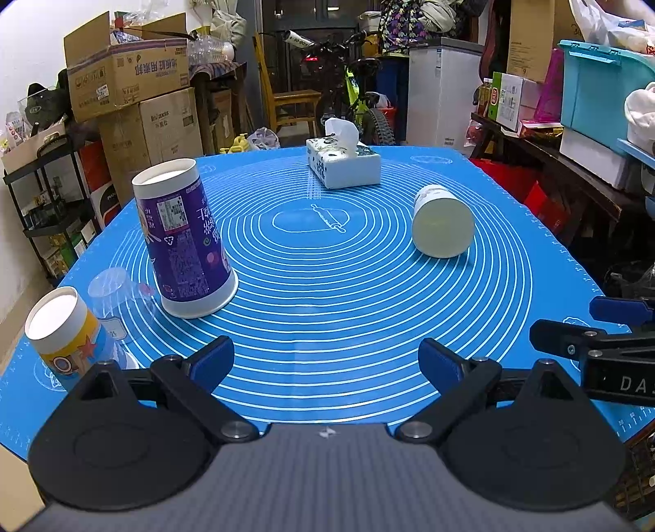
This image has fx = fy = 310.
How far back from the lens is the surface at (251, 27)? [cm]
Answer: about 180.3 cm
